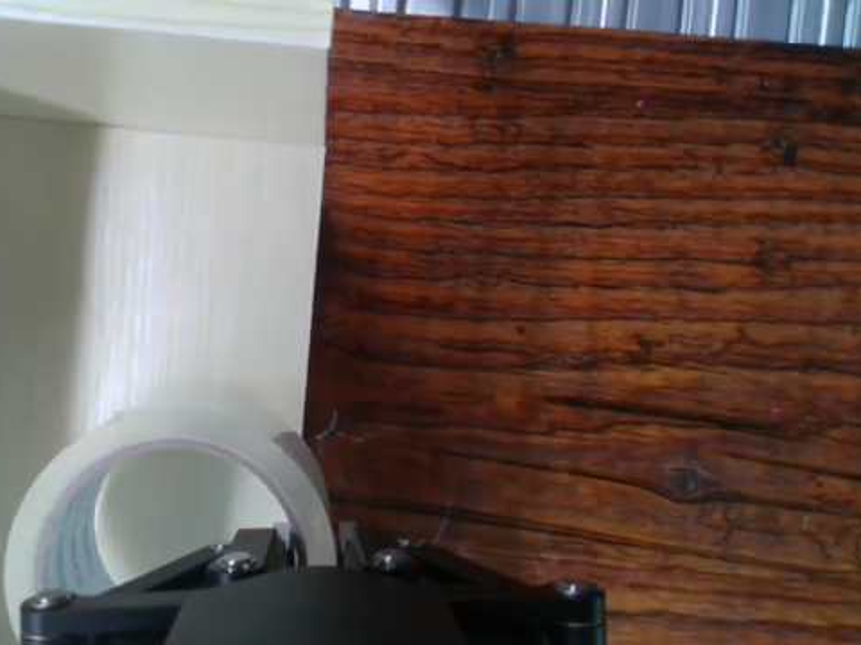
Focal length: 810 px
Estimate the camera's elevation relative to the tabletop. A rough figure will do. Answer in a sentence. The camera is 0.57 meters above the tabletop.
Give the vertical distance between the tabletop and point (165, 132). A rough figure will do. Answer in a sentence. Relative to the tabletop, the height of point (165, 132) is 0.26 meters.
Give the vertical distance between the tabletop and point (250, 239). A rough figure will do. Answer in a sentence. Relative to the tabletop, the height of point (250, 239) is 0.26 meters.
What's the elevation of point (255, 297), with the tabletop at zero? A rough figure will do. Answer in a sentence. Point (255, 297) is 0.26 meters above the tabletop.
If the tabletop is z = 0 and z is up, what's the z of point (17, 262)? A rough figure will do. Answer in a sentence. Measured up from the tabletop, point (17, 262) is at 0.26 meters.
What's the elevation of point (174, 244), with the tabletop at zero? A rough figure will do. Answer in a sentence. Measured up from the tabletop, point (174, 244) is at 0.26 meters.
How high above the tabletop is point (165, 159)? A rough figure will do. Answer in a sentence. Relative to the tabletop, the height of point (165, 159) is 0.26 meters.
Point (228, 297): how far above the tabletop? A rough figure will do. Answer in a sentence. Measured up from the tabletop, point (228, 297) is at 0.26 meters.
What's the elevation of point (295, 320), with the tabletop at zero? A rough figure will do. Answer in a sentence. Relative to the tabletop, the height of point (295, 320) is 0.26 meters.
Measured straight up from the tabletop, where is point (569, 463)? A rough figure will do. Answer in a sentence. Relative to the tabletop, the height of point (569, 463) is 0.00 meters.
